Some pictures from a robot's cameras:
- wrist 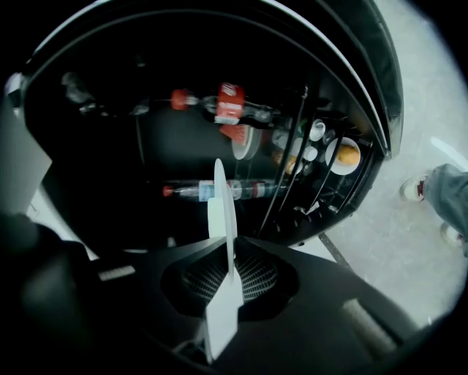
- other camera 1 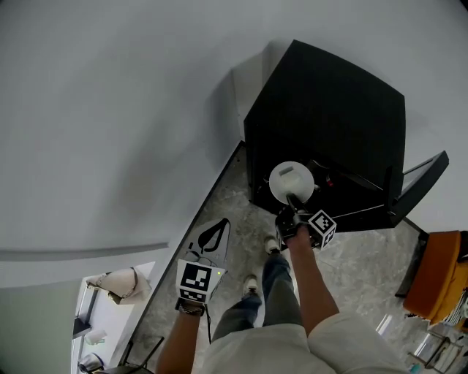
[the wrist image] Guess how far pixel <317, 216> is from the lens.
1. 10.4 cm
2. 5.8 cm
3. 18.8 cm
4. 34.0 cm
4. 34.0 cm

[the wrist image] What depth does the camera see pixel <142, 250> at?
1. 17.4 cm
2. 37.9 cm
1. 17.4 cm

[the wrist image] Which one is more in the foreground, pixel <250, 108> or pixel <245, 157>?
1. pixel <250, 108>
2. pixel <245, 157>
1. pixel <250, 108>

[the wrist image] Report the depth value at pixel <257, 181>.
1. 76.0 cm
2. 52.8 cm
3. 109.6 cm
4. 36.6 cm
4. 36.6 cm

